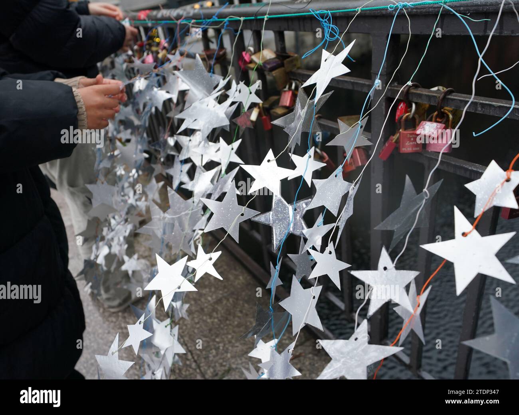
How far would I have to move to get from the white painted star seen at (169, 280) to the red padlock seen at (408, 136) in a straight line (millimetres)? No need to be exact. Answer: 411 millimeters
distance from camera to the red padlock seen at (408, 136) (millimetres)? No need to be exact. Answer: 803 millimeters
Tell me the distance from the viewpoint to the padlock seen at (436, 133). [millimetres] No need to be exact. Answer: 756 millimeters
